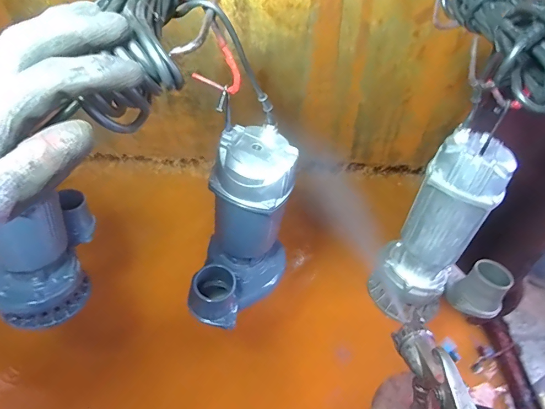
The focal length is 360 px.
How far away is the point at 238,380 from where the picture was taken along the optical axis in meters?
1.201

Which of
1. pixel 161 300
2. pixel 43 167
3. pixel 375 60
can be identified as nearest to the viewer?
pixel 43 167

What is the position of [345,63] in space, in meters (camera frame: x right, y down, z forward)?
(0.253, -0.483, 1.227)

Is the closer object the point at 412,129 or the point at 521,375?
the point at 521,375

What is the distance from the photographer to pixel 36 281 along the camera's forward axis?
28.49 inches

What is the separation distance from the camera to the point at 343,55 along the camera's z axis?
1209mm

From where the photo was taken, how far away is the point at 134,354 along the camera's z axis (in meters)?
1.259

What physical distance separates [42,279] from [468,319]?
51.74 inches

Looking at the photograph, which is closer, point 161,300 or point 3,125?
point 3,125

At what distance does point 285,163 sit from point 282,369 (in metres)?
0.853

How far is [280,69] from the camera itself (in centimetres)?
126.1

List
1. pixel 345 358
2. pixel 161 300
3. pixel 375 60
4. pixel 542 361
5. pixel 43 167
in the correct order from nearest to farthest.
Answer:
1. pixel 43 167
2. pixel 345 358
3. pixel 375 60
4. pixel 161 300
5. pixel 542 361

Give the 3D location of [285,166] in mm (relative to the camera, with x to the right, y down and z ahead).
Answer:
(21, -57, 546)

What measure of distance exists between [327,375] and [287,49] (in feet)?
3.421

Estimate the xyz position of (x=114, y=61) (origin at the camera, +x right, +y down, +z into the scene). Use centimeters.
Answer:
(-10.2, -9.3, 24.8)

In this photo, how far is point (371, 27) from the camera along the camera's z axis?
1.134 metres

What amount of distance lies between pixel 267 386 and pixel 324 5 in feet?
3.922

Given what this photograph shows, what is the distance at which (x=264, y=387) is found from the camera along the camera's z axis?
3.823ft

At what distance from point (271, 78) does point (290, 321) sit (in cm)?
83.7

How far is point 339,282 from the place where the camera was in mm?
1188

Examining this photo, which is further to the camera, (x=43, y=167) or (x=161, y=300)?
(x=161, y=300)

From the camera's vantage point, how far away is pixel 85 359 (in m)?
1.246

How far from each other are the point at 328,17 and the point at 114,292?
47.15 inches
